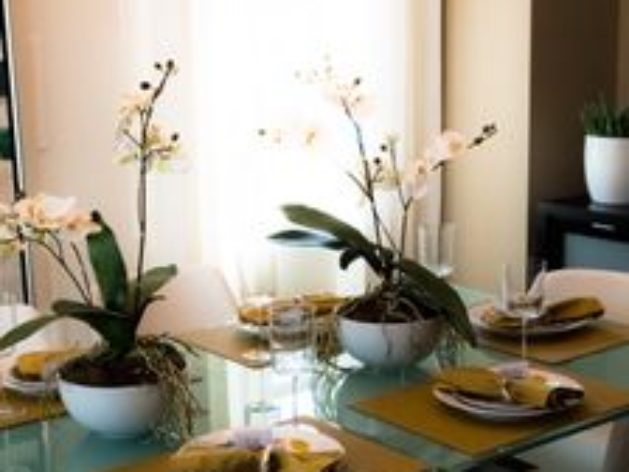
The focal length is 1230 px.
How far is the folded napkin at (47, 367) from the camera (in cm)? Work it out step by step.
Edge pixels: (14, 359), (72, 357)
Physical span ≈ 11.3 cm
Apparent span = √((72 - 14)² + (359 - 357)²) = 58 px
Distance = focal length × physical span / apparent span = 1230 × 11.3 / 58 = 239.6 cm
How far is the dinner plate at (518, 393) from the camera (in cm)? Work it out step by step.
Edge pixels: (434, 398), (582, 387)
Physical span ≈ 25.4 cm
Apparent span = √((582 - 434)² + (398 - 387)²) = 148 px
Distance = focal length × physical span / apparent span = 1230 × 25.4 / 148 = 211.1 cm
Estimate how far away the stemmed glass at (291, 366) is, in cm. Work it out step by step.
Edge pixels: (288, 301), (294, 417)
Physical span ≈ 21.9 cm
Apparent span = √((294 - 288)² + (417 - 301)²) = 116 px
Distance = focal length × physical span / apparent span = 1230 × 21.9 / 116 = 232.2 cm
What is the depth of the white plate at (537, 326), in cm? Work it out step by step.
Edge pixels: (472, 315), (604, 316)
Physical span ≈ 27.7 cm
Apparent span = √((604 - 472)² + (316 - 315)²) = 132 px
Distance = focal length × physical span / apparent span = 1230 × 27.7 / 132 = 258.1 cm
